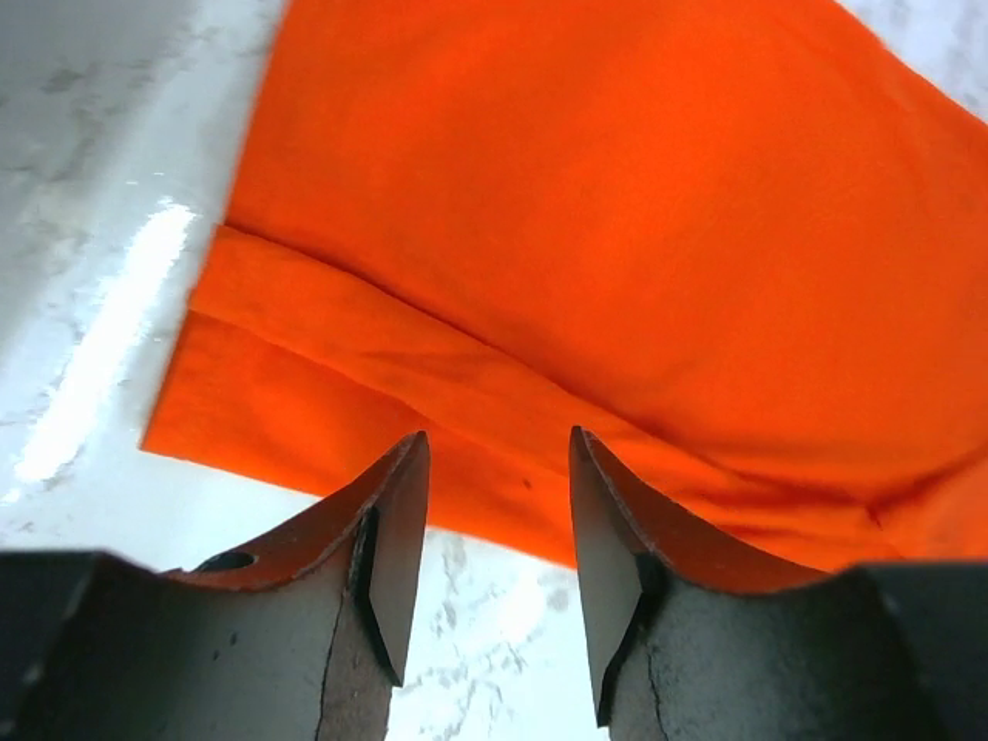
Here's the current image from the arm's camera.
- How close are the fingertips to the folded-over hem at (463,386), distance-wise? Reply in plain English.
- The Euclidean distance from the gripper fingertips to the folded-over hem at (463,386) is 12.2 cm.
